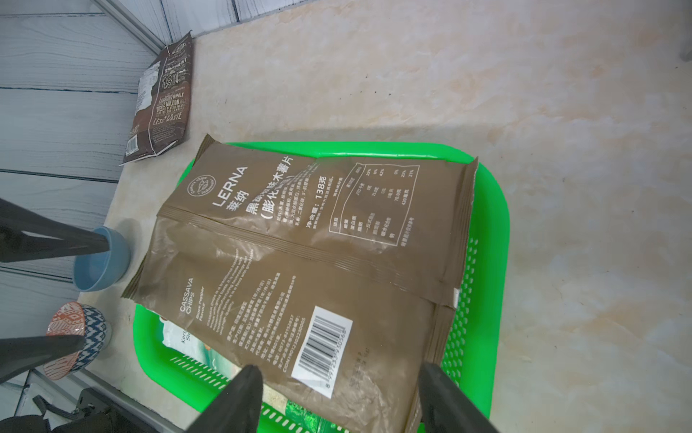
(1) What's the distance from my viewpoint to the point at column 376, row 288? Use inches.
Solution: about 6.9 inches
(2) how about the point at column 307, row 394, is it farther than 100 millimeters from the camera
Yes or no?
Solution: yes
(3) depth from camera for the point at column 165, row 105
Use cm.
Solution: about 52.0 centimeters
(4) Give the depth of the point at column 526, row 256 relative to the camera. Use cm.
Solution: about 24.5 centimeters
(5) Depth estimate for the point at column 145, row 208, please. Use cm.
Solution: about 49.7 centimeters
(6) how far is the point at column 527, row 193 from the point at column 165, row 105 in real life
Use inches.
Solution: about 26.3 inches
